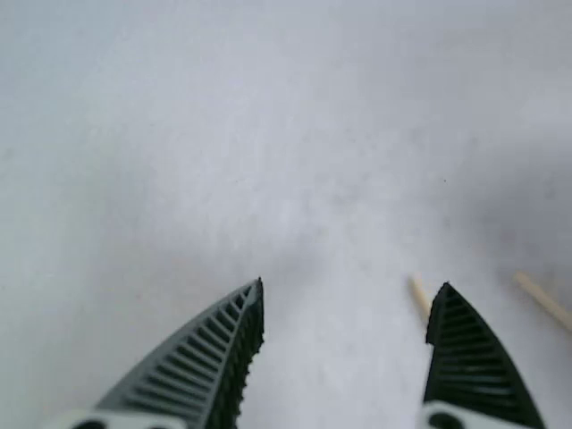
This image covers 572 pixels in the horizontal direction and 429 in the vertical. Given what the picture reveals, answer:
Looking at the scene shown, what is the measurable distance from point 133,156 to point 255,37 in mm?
109

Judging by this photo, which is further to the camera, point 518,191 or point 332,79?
point 332,79

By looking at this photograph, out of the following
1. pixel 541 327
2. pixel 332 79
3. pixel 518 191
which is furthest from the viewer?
pixel 332 79

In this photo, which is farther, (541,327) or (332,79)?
(332,79)

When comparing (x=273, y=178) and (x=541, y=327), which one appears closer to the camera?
(x=541, y=327)

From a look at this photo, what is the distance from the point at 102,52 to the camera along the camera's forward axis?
26.9 cm

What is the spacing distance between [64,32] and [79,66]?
3.7 centimetres

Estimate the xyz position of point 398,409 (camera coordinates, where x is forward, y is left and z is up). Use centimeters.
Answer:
(16.9, -4.6, -8.1)

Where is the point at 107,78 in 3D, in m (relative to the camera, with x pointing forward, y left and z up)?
(0.259, 0.115, 0.088)

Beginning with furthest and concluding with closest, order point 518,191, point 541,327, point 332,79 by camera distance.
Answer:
point 332,79, point 518,191, point 541,327

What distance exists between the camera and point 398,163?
0.214 meters

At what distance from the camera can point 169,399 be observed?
81mm

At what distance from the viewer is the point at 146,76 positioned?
25.6cm

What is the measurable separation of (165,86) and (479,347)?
226 millimetres

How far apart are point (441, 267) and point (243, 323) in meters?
0.119

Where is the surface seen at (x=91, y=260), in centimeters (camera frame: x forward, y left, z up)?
(20.9, 10.1, -2.3)

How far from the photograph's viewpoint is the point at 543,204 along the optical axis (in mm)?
197

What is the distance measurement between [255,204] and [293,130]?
50 mm

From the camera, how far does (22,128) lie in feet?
0.818

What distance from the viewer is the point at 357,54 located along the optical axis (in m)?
0.246

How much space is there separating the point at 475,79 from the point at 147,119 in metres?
0.191

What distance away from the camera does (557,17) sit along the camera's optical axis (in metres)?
0.242

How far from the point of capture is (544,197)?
199 mm
